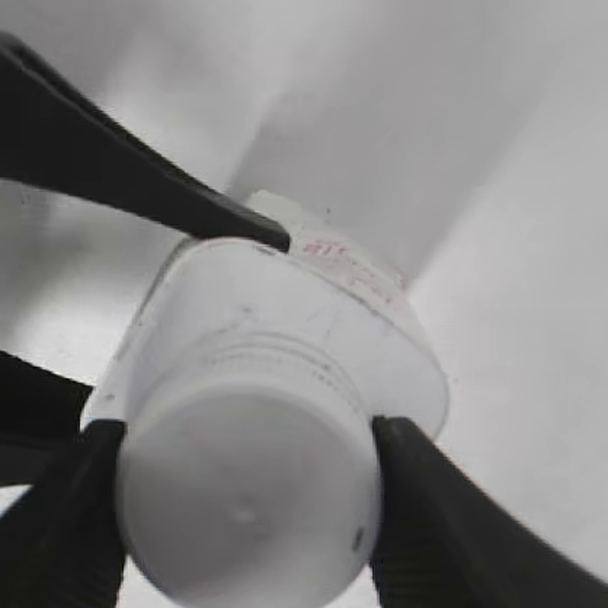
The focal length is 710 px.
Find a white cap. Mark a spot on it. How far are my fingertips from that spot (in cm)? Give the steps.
Where the fingertips would meet: pixel (250, 472), depth: about 12.1 cm
White cap: pixel (249, 479), depth: about 10.0 cm
Ahead = object depth - fingertip depth = 10.0 - 12.1 = -2.1 cm
Right of the fingertips: about 0.0 cm
Down from the fingertips: about -0.4 cm
Straight-line distance = sqrt(ahead^2 + right^2 + down^2) = sqrt((-2.1)^2 + 0.0^2 + (-0.4)^2) = 2.1 cm
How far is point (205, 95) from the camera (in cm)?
21.2
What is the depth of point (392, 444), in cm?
10.6
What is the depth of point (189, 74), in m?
0.210
